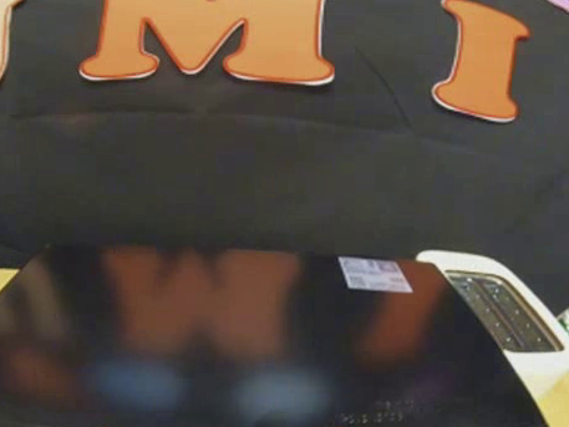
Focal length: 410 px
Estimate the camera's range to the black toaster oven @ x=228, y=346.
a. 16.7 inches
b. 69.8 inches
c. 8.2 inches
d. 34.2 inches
c.
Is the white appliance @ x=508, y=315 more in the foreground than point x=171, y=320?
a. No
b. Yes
a.
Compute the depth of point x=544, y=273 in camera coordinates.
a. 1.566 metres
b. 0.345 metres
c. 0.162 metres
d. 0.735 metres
d.
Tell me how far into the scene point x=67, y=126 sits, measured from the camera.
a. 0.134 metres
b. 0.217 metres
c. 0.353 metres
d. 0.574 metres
d.
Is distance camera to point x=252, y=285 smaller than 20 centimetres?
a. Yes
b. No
b.
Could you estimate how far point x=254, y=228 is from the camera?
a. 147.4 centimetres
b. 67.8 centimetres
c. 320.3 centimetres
b.
